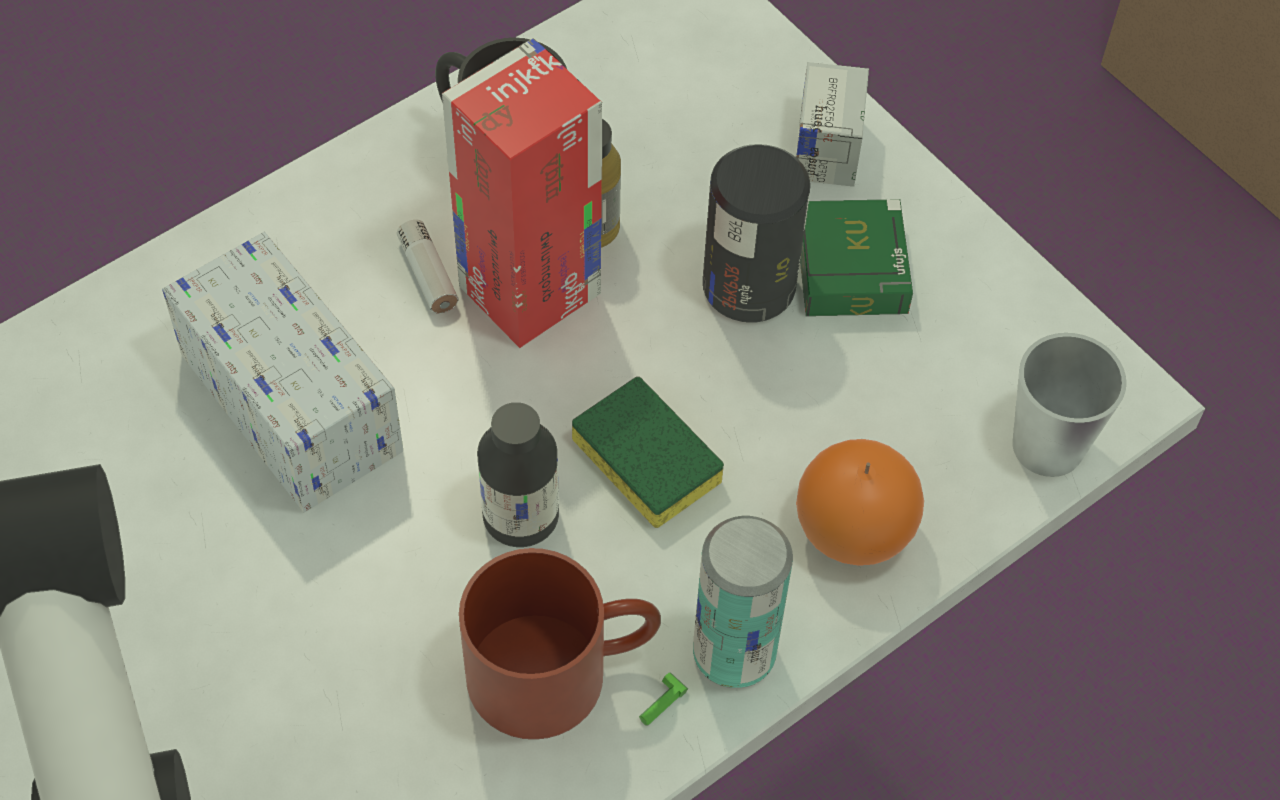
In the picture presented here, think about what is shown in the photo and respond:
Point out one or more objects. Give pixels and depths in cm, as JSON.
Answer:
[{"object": "battery", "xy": [427, 266], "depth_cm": 146.0}, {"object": "box", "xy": [525, 190], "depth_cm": 131.2}]

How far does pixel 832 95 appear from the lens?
1.503 metres

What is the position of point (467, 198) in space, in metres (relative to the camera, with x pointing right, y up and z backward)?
(-0.112, 0.131, -1.368)

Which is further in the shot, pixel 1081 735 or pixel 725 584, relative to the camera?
pixel 1081 735

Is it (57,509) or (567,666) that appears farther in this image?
(567,666)

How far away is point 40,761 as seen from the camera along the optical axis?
0.996 meters

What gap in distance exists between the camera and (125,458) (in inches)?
54.99

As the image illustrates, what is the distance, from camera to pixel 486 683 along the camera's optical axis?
1.247 m

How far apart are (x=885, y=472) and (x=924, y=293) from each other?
210mm

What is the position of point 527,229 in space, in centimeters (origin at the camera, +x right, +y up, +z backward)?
(-7.2, 10.9, -134.6)

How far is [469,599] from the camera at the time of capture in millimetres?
1259

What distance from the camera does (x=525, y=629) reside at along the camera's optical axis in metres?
1.331

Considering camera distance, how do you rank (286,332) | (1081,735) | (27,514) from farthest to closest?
(1081,735), (286,332), (27,514)

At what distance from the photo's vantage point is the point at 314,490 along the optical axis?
1.365 meters

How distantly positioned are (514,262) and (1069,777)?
116.5cm

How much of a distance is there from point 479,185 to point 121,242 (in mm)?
1398

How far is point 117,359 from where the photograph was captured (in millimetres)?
1439

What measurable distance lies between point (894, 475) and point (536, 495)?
0.225m
